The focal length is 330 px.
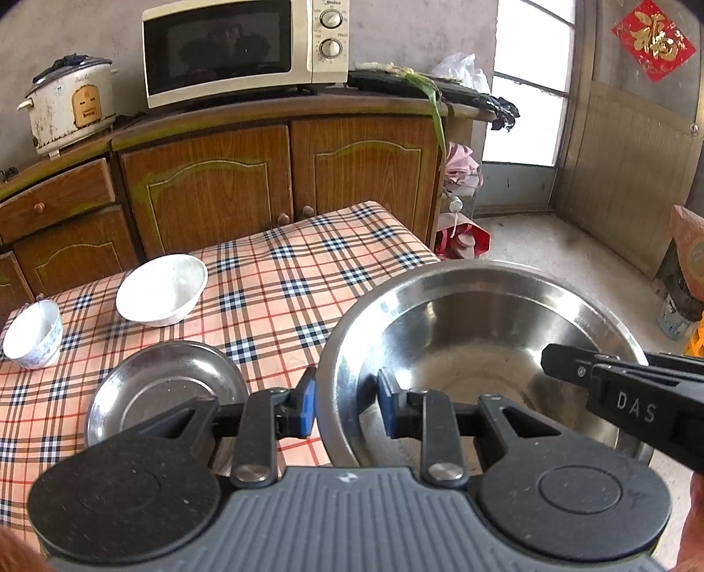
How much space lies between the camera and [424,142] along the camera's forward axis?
0.74m

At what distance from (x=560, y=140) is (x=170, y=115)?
2230mm

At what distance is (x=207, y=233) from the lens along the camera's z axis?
0.70 m

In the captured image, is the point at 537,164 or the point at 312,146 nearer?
the point at 312,146

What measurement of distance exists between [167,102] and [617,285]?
79.26 inches

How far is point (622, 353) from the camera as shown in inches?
5.11

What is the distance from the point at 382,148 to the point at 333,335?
677mm

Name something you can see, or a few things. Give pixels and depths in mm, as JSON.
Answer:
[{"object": "plaid cloth", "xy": [281, 286], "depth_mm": 516}]

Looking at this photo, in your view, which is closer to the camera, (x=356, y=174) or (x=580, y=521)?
(x=580, y=521)

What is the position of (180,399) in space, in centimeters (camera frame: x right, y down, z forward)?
(-20.5, 11.9, 34.5)

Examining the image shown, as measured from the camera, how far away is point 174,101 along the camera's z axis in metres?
0.55

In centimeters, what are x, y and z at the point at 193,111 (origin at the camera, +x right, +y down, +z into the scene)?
(-35.3, -42.4, 58.9)

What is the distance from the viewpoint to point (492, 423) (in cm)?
7.8

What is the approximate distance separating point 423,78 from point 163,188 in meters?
0.66

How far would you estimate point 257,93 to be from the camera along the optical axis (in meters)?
0.64

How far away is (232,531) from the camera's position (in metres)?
0.04

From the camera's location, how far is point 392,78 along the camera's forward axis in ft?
2.16

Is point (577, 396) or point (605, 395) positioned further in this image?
point (577, 396)
